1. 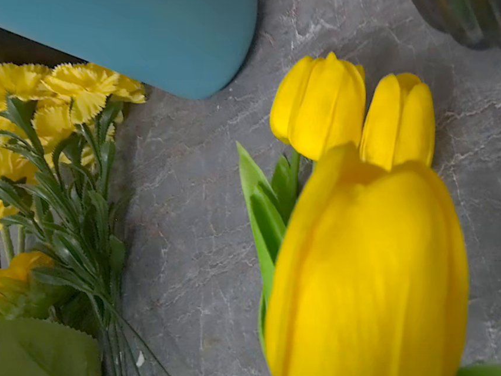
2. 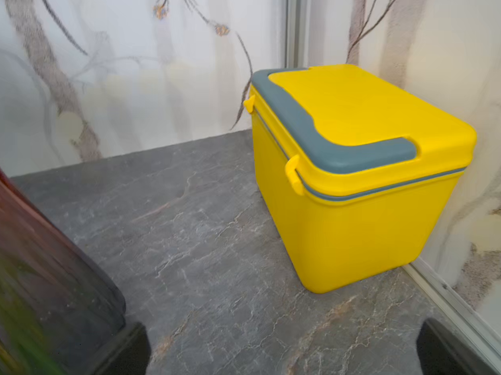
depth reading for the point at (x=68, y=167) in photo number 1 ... 385mm
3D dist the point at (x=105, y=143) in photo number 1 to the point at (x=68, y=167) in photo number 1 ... 40mm
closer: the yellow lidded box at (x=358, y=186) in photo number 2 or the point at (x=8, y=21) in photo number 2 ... The yellow lidded box at (x=358, y=186) in photo number 2
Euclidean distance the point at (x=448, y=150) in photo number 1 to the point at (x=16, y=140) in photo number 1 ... 349mm
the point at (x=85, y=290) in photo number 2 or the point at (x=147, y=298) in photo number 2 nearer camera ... The point at (x=85, y=290) in photo number 2
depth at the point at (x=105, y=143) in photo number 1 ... 369mm
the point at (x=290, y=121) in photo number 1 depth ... 194mm
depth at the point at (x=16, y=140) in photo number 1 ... 381mm
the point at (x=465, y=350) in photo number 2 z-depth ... 72mm
